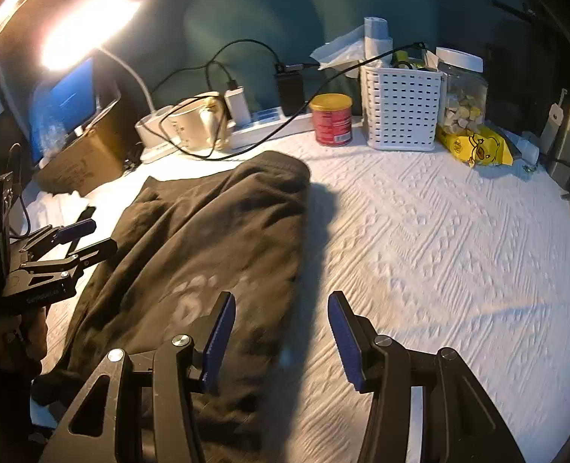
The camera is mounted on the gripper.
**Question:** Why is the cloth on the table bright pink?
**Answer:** The cloth isn't bright pink; it's dark brown.

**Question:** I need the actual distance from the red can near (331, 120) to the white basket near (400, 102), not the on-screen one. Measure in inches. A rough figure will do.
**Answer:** 4 inches

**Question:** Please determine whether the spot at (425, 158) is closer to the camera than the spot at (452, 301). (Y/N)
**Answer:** N

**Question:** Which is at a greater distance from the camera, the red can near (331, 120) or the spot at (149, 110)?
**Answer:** The spot at (149, 110)

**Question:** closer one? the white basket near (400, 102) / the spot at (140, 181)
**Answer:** The white basket near (400, 102)

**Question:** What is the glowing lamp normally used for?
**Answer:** It is used to light up the area around it.

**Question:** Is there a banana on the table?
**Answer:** No, there's no banana visible.

